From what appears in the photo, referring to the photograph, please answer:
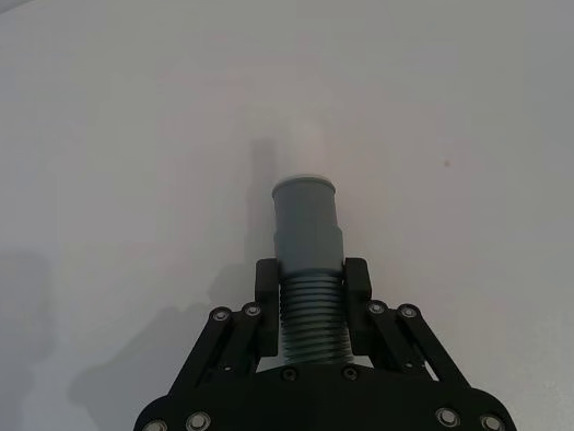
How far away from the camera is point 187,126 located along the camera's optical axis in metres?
0.205

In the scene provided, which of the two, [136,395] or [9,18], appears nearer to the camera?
[136,395]

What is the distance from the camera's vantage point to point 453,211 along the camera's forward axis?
0.603 ft

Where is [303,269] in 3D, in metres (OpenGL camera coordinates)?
(0.006, -0.020, -0.161)

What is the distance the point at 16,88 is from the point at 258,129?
121 millimetres

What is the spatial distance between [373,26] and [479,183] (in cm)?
9.4

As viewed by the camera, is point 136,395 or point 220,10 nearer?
point 136,395

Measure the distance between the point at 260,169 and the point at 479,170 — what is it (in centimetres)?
9.9

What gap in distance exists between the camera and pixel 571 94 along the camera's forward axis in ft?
0.676

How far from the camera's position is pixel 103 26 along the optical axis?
0.226 m

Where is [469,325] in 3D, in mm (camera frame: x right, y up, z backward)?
(72, -44, -168)

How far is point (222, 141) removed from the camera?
0.203 meters

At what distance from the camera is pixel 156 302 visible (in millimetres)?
176

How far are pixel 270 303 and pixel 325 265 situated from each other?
26 mm

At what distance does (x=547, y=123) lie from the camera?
199 mm

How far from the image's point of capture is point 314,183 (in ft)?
0.580
